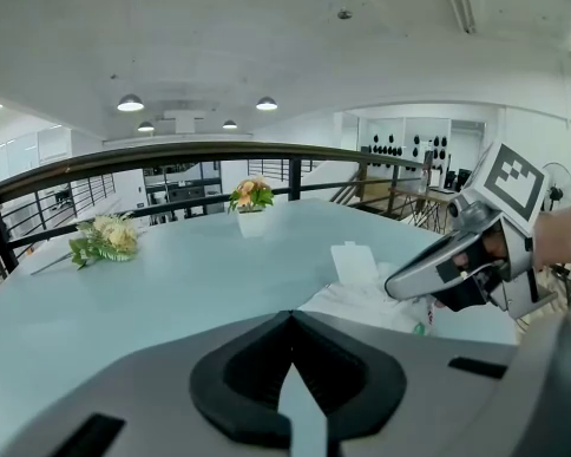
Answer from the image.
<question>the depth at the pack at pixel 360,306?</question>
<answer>0.19 m</answer>
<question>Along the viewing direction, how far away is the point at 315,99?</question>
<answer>3.64 m</answer>
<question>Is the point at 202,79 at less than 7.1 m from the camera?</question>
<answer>Yes</answer>
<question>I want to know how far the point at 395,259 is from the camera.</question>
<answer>0.35 m</answer>
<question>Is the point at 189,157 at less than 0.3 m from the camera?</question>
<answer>No</answer>
